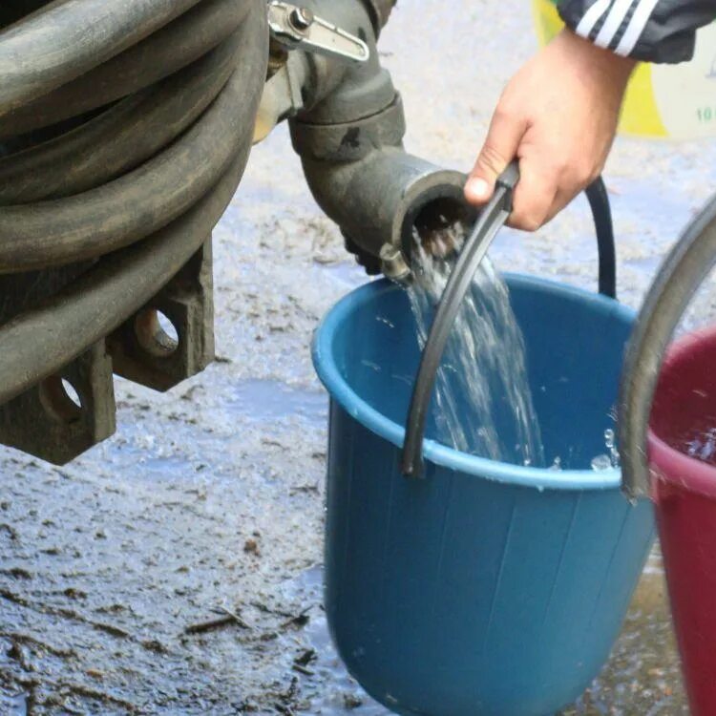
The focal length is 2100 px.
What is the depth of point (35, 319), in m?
1.116
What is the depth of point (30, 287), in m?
1.226
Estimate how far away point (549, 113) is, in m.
1.397
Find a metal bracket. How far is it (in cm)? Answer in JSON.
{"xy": [187, 323], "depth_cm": 128.7}
